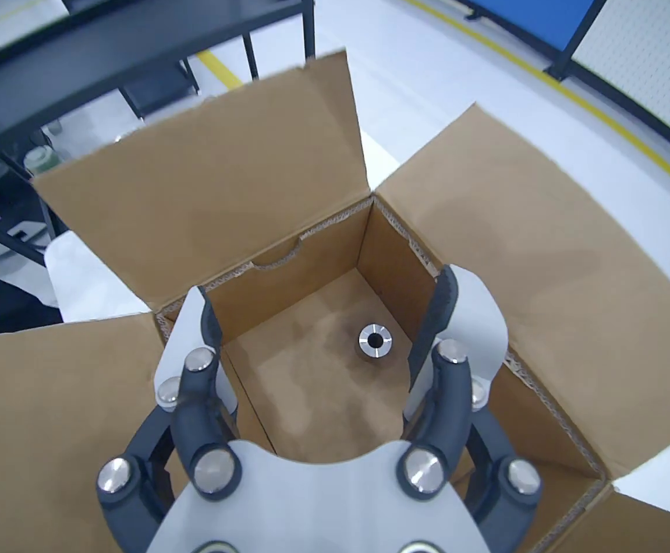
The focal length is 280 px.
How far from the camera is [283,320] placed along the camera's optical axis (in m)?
0.383

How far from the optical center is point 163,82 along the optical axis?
1.394 metres

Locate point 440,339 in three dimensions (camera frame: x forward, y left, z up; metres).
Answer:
(0.086, -0.032, -0.020)

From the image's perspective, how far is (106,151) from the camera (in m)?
0.166

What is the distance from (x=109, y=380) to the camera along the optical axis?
185 mm

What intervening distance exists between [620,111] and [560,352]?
229.2 cm

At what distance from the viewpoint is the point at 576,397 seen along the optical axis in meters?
0.201

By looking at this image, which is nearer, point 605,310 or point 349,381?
point 605,310

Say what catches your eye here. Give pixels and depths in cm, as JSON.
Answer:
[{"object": "open box", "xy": [201, 192], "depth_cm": 20.3}]

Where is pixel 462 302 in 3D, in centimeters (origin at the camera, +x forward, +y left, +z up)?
(8.9, -4.0, -0.9)

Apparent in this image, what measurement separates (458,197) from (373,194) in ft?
0.265

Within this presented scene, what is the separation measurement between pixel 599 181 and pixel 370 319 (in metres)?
1.659

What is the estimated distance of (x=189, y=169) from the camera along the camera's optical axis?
0.192 metres

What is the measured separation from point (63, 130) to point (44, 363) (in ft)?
6.207

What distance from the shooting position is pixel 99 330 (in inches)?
7.90

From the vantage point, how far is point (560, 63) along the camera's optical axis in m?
1.604

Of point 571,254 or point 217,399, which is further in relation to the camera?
point 571,254

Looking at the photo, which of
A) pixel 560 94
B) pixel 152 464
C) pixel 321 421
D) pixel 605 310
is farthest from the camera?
pixel 560 94
